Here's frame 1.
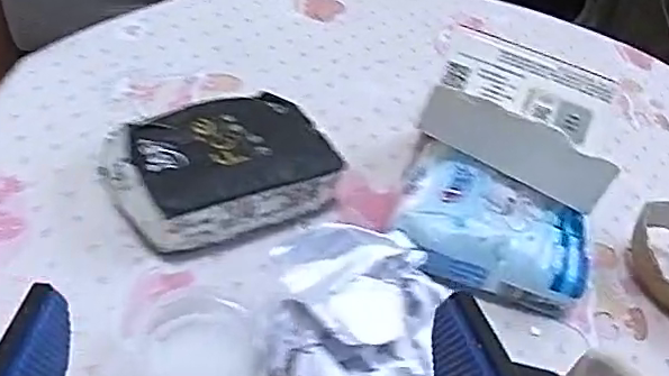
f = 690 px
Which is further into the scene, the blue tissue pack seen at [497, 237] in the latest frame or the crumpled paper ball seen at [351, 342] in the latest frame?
The blue tissue pack.
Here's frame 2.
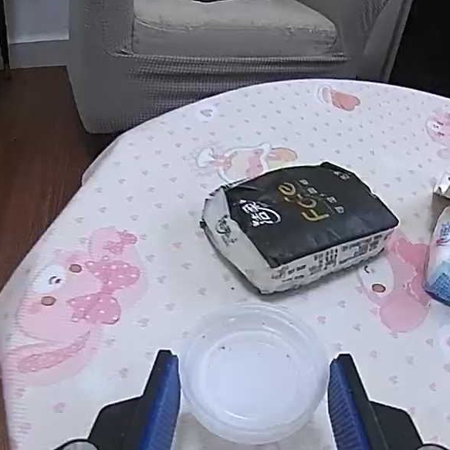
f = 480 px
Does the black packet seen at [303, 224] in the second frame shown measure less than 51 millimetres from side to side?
No.
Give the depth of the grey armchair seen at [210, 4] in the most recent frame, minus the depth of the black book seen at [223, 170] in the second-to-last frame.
761 millimetres.
